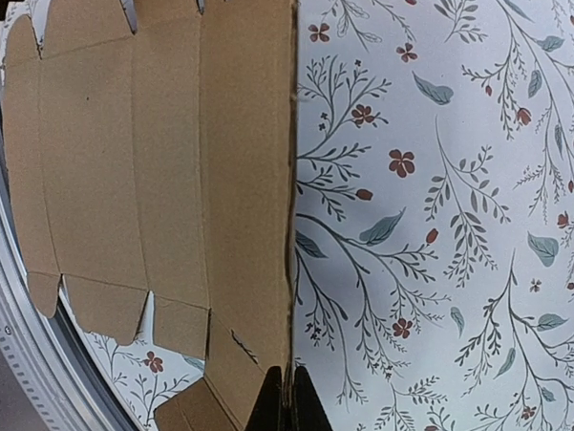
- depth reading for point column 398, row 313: 0.193 metres
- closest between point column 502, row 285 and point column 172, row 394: point column 502, row 285
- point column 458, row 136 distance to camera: 0.174 metres
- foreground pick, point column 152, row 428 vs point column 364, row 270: point column 364, row 270
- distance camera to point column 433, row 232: 0.184 metres
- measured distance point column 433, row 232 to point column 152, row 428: 0.282 metres
